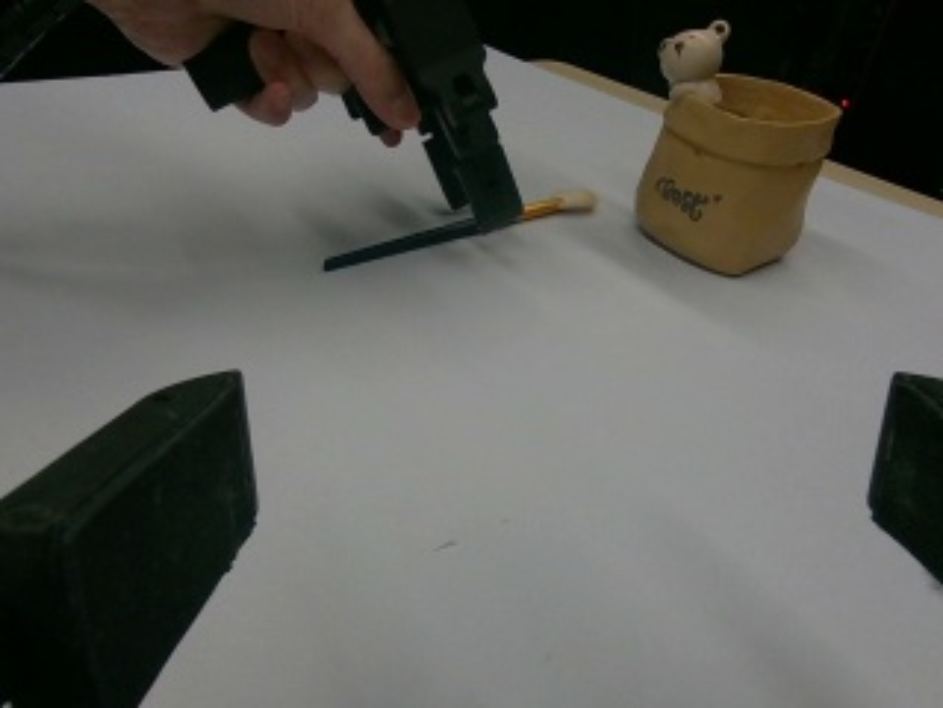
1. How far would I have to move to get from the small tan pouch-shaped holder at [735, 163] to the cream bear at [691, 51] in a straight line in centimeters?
5.4 centimeters
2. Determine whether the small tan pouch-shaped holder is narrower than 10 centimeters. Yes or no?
yes
